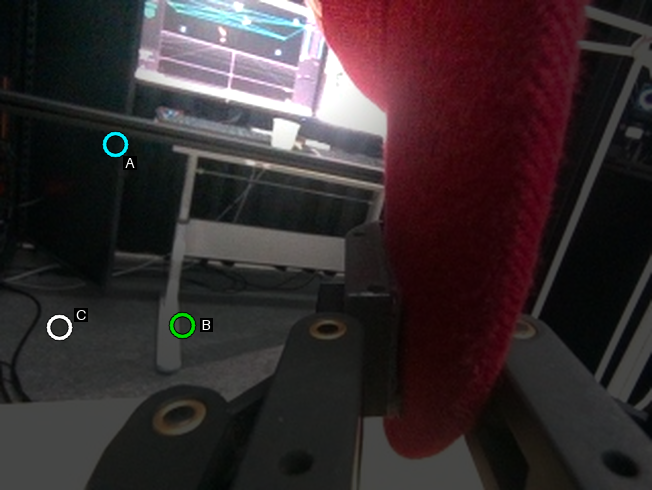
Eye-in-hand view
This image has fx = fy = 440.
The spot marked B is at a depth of 5.4 feet.
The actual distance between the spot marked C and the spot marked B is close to 1.2 feet.
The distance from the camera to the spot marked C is 4.8 feet.
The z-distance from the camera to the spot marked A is 4.8 feet.
